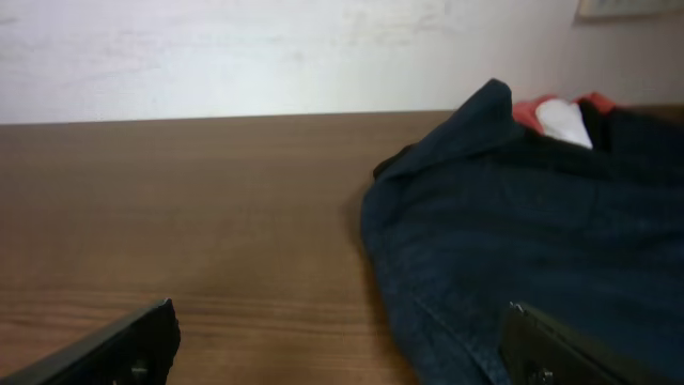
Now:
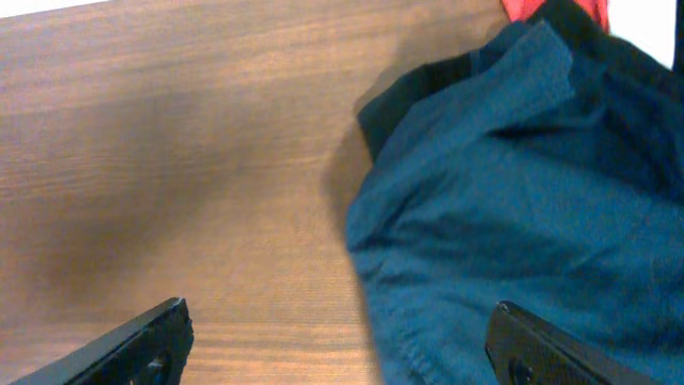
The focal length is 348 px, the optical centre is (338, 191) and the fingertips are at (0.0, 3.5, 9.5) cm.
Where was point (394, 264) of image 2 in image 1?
[402, 233]
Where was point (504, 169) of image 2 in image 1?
[485, 174]
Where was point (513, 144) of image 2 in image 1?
[489, 160]
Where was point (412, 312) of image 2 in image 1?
[417, 267]
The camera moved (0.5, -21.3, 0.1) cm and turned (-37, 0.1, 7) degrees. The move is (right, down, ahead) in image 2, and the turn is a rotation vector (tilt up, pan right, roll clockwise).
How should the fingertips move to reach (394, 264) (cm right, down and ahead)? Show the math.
Same point in image 1: (402, 233)
Lens distortion: small
Without the rotation = (402, 233) rotated by (37, -0.1, -7) degrees = (401, -21)
Disparity in y = -21 - 264 = -285 px
Pixels from centre = -21 - 191 = -212 px
Depth = (focal length * move down - pixels from centre * move ahead) / disparity = (348 * (-21.3) - (-212) * 0.1) / (-285) = (-7412.4 - (-21.2)) / (-285) = -7391.2 / (-285) = 25.9 cm
Right of the camera = (x - centre x) * depth / focal length = (394 - 338) * 25.9 / 348 = 4.2 cm
Down from the camera = (y - centre y) * depth / focal length = (264 - 191) * 25.9 / 348 = 5.4 cm
Offset = (right, down, depth) - fingertips = (4.2, 5.4, 25.9) - (0.0, 3.5, 9.5) = (4.2, 1.9, 16.4) cm
Between the fingers? no
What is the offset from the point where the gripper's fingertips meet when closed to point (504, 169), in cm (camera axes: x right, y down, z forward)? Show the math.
Same point in image 1: (485, 174)
Lens distortion: small
Without the rotation = (485, 174) rotated by (37, -0.1, -7) degrees = (511, -126)
Disparity in y = -126 - 169 = -295 px
Pixels from centre = -126 - 191 = -317 px
Depth = (focal length * move down - pixels from centre * move ahead) / disparity = (348 * (-21.3) - (-317) * 0.1) / (-295) = (-7412.4 - (-31.7)) / (-295) = -7380.7 / (-295) = 25.0 cm
Right of the camera = (x - centre x) * depth / focal length = (504 - 338) * 25.0 / 348 = 11.9 cm
Down from the camera = (y - centre y) * depth / focal length = (169 - 191) * 25.0 / 348 = -1.6 cm
Offset = (right, down, depth) - fingertips = (11.9, -1.6, 25.0) - (0.0, 3.5, 9.5) = (11.9, -5.1, 15.5) cm
Between the fingers? no
